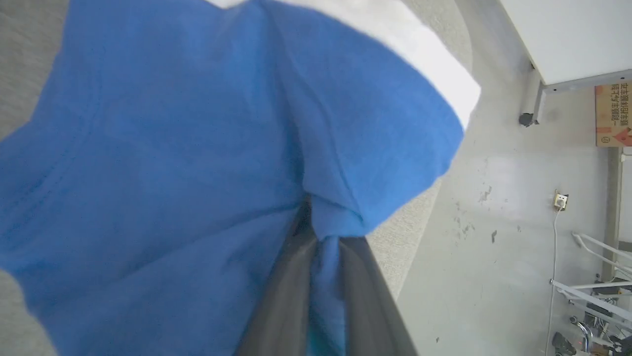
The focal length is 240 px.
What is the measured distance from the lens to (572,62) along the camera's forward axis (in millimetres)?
820

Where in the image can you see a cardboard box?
(612, 114)

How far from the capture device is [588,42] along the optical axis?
776mm

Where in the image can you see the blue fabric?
(163,162)

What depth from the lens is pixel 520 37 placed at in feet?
2.945
